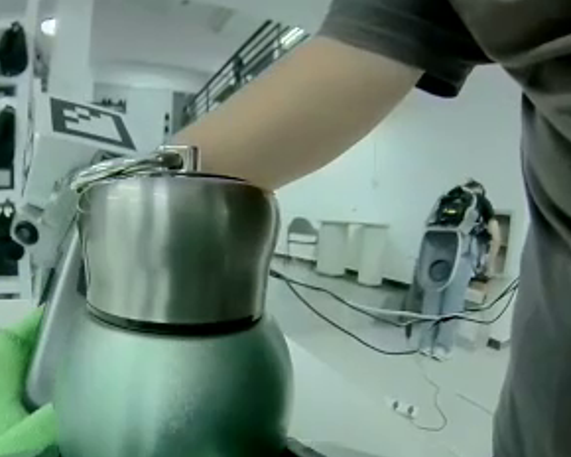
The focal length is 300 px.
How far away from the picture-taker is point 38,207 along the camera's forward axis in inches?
5.45

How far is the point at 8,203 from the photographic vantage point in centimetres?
92.8

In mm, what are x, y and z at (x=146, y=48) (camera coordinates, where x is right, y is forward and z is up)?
(-2712, 5960, 4211)

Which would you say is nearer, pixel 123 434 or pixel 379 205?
pixel 123 434

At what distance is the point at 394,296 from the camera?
339.7 centimetres

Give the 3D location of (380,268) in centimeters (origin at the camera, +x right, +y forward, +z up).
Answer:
(118.9, 387.2, -46.6)

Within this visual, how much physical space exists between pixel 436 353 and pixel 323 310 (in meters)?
1.06

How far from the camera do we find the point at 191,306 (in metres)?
0.06

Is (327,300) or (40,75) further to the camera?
(327,300)

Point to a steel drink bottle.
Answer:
(170, 387)

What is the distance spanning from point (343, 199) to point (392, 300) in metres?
1.79

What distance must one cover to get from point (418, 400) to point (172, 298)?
6.869 ft

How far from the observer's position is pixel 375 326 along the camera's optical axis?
3141 millimetres

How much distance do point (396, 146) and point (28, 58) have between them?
392.1 centimetres

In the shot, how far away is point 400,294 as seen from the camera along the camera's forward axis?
3494mm

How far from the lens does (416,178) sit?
3.78 metres

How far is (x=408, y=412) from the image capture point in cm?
146.2

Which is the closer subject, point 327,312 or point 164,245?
point 164,245
